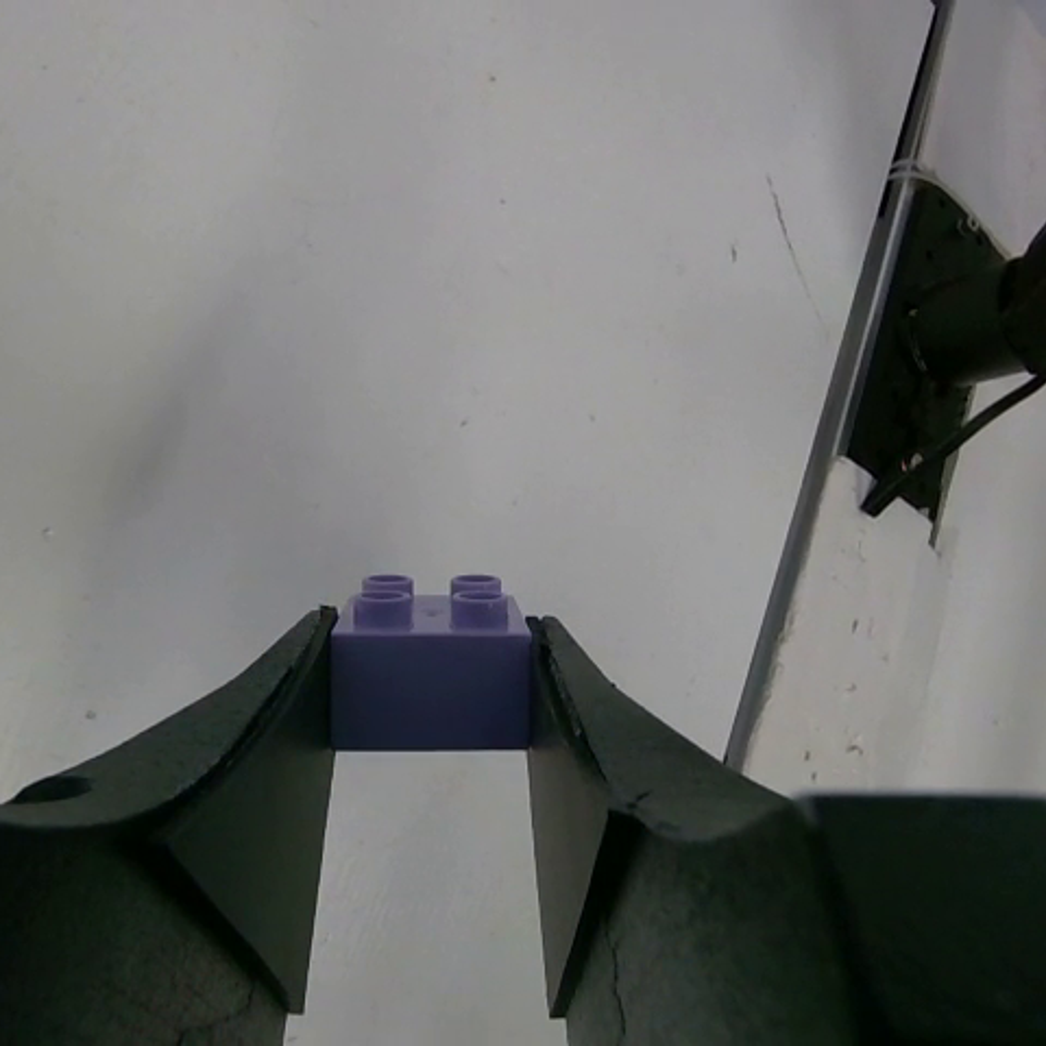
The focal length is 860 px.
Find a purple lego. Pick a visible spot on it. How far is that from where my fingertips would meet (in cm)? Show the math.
Where the fingertips would meet: pixel (433, 630), depth ≈ 14.9 cm
Purple lego: pixel (430, 670), depth ≈ 13.0 cm
Forward = object depth - fingertip depth = 13.0 - 14.9 = -1.9 cm
Right of the fingertips ≈ 0.0 cm
Down from the fingertips ≈ 0.4 cm
Distance = √(forward² + right² + down²) = √((-1.9)² + 0.0² + 0.4²) = 1.9 cm
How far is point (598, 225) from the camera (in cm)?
41.0
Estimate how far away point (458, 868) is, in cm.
34.9
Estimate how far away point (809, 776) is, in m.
0.441
